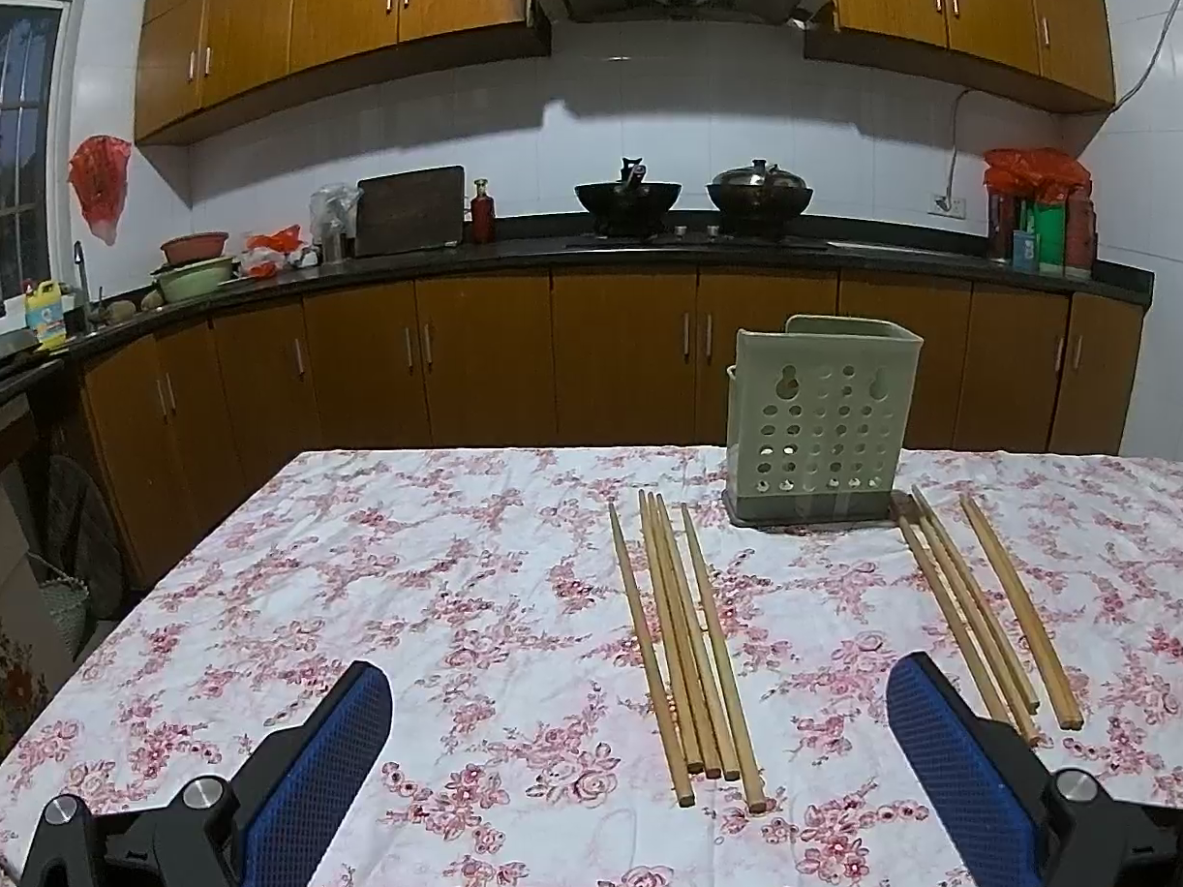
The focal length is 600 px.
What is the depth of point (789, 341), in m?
0.370
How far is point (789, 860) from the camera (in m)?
0.195
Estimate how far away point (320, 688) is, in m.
0.275
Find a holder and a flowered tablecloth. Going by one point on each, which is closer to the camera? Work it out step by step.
Holder: at (822, 425), depth ≈ 40.4 cm
Flowered tablecloth: at (469, 638), depth ≈ 31.9 cm
Comparison: 31.9 < 40.4
Closer: flowered tablecloth
